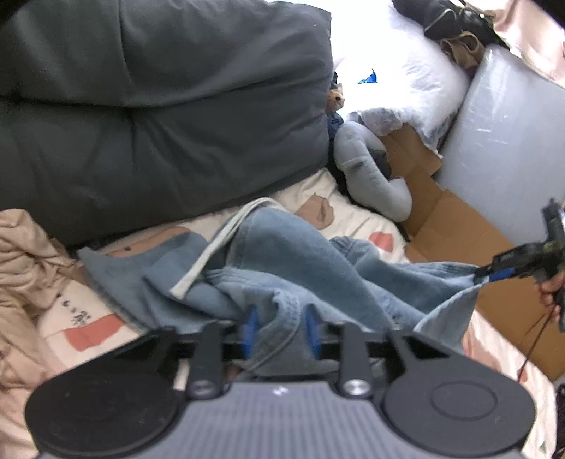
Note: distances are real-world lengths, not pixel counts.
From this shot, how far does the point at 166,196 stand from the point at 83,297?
0.595 ft

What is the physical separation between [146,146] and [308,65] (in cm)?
31.9

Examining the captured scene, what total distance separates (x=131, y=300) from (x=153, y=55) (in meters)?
0.288

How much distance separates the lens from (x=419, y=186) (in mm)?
633

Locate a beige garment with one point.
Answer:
(25, 268)

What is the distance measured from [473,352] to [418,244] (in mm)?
380

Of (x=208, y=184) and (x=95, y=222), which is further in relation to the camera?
(x=208, y=184)

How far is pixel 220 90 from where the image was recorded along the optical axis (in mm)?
318

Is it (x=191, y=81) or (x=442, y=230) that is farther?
(x=442, y=230)

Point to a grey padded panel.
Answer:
(511, 148)

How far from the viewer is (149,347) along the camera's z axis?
79 millimetres

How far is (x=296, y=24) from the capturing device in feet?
1.153

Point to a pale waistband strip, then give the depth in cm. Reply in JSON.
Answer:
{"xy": [201, 258], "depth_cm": 25.2}

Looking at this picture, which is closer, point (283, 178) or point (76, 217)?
point (76, 217)

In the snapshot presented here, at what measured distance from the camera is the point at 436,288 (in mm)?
337

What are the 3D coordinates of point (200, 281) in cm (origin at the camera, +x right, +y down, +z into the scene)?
(-8.1, 4.0, 25.2)

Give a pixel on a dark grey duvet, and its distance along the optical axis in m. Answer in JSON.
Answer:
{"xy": [159, 105], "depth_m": 0.273}

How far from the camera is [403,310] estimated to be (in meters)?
0.303

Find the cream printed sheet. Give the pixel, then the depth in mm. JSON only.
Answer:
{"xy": [353, 211], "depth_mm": 510}

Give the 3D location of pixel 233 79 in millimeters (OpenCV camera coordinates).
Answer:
(-69, -235, 321)

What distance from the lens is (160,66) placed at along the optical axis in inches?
9.54

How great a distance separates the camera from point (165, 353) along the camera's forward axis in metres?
0.073
